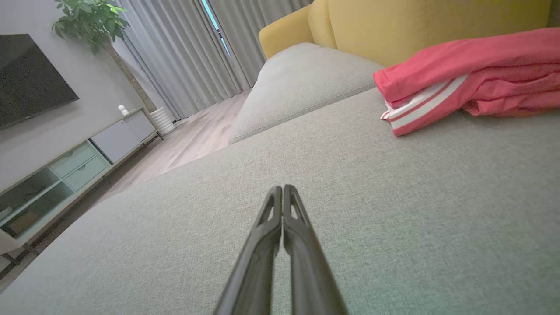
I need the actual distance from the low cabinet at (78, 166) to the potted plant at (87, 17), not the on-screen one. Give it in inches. approximately 74.9 inches
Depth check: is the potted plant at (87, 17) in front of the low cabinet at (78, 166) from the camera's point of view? nope
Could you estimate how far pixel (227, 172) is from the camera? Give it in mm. approximately 346 millimetres
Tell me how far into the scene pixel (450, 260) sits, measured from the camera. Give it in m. approximately 0.141 metres
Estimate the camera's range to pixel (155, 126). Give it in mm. approximately 2935 millimetres
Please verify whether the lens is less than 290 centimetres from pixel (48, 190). yep
